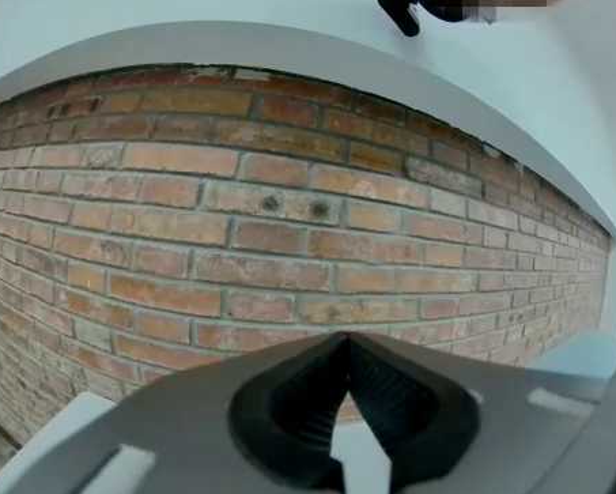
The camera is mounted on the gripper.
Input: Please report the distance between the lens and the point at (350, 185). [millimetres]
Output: 344mm
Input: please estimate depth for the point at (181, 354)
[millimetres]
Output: 327mm
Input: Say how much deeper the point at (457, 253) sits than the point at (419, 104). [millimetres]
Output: 91mm
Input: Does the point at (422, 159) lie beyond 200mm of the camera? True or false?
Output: true
